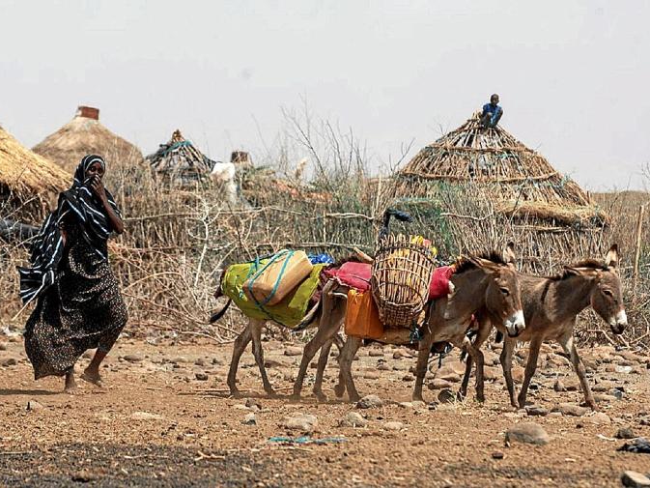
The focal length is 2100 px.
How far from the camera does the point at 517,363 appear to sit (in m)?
24.2

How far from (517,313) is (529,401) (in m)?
1.78

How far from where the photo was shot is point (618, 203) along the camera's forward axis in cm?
3716

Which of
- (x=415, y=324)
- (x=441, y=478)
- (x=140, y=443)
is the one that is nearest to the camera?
(x=441, y=478)

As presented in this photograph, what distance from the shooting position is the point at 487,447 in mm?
12750

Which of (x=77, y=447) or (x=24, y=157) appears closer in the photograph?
(x=77, y=447)

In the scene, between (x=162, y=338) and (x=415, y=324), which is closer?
(x=415, y=324)

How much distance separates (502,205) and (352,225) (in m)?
2.17

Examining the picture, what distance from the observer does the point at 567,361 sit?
24.7 meters

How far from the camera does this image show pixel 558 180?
107ft

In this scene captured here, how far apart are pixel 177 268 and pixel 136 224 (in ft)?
6.56

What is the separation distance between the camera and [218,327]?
27.5 m

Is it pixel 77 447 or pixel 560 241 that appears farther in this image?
pixel 560 241

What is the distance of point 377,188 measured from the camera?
31.3 m

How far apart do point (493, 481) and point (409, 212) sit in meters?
19.5

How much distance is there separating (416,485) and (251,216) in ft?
63.8

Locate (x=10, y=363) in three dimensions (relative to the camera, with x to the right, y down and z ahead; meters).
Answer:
(-3.45, 1.31, 22.95)

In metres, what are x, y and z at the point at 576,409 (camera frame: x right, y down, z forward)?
(2.01, 1.32, 16.81)

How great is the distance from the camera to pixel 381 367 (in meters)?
23.4

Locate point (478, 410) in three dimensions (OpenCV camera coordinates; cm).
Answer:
(124, 134, 1692)

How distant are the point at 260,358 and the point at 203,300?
870 cm

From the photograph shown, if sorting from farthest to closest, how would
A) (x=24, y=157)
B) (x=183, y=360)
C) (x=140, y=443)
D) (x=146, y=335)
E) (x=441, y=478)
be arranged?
(x=24, y=157) > (x=146, y=335) > (x=183, y=360) > (x=140, y=443) > (x=441, y=478)

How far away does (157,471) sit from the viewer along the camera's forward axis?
11508mm
